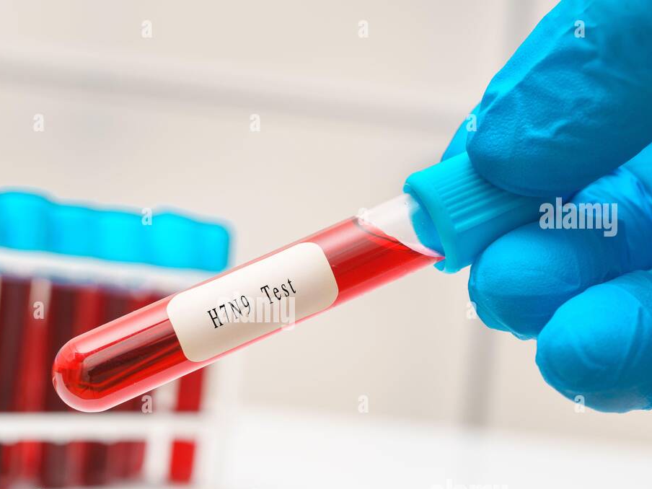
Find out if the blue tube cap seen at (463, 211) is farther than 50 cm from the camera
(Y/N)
N

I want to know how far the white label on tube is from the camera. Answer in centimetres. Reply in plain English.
As far as I can tell, the white label on tube is 22.6 cm from the camera.

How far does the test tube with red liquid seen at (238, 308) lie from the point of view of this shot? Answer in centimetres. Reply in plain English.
Along the camera's viewing axis, the test tube with red liquid seen at (238, 308) is 22.6 cm out.

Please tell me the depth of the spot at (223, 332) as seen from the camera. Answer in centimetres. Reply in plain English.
Seen from the camera, the spot at (223, 332) lies at a depth of 22.6 cm.

